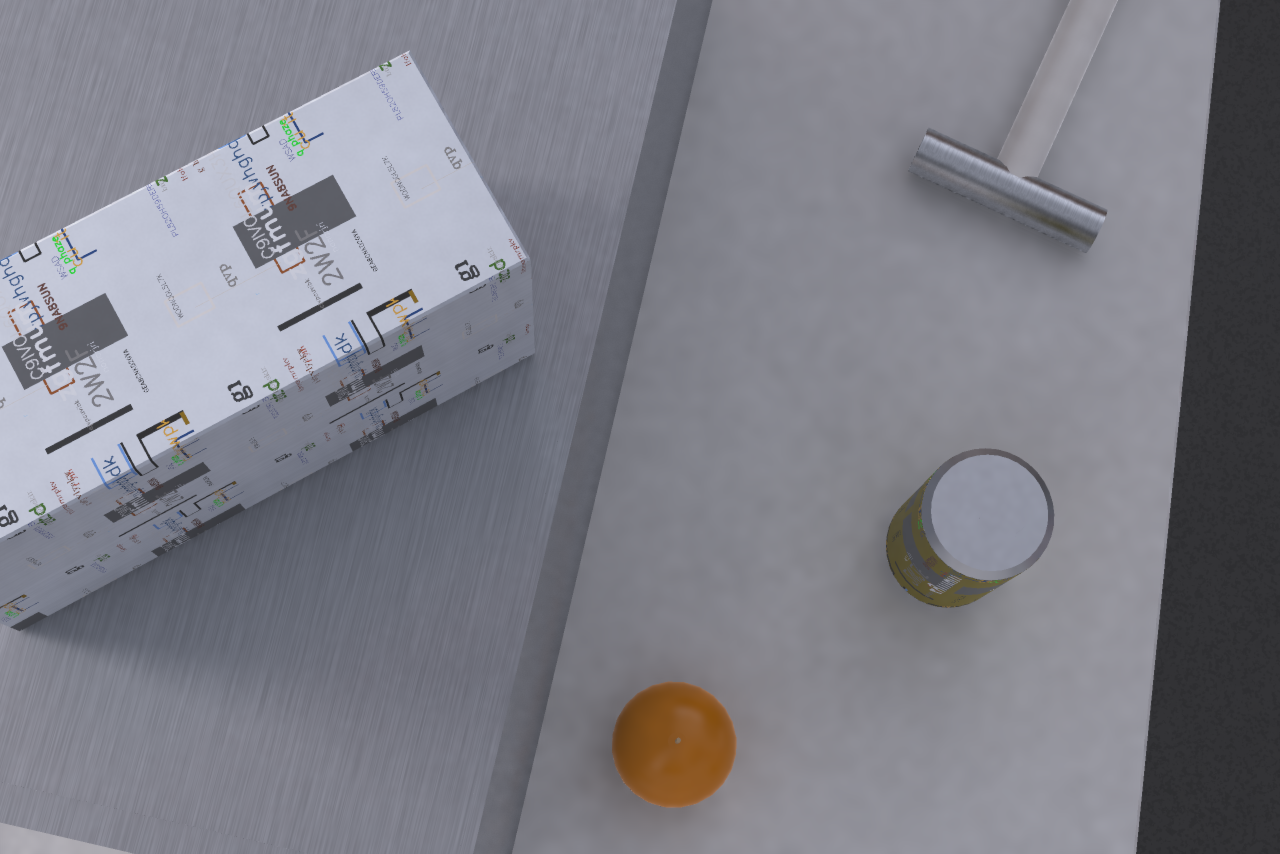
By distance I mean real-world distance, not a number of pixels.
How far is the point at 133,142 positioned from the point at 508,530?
6.53 inches

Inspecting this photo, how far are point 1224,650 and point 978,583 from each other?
2.760 ft

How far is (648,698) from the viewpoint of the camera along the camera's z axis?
3.507 ft

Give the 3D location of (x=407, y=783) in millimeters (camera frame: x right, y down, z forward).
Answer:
(-67, 103, 598)

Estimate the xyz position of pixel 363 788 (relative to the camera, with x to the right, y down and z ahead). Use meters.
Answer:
(-0.079, 0.104, 0.597)

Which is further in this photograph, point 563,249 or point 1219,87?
point 1219,87

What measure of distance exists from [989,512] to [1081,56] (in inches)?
12.06

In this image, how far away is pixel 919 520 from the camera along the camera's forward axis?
40.55 inches

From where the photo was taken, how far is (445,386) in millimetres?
603

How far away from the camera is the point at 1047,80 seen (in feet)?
3.85

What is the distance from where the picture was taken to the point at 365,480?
0.61m

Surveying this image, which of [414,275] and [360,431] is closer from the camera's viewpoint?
[414,275]

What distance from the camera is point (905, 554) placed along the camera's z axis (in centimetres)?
108.2

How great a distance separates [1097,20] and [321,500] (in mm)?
715

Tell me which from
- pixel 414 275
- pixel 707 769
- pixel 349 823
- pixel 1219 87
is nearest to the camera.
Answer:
pixel 414 275

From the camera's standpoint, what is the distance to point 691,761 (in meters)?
1.05

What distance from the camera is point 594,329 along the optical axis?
0.63 metres
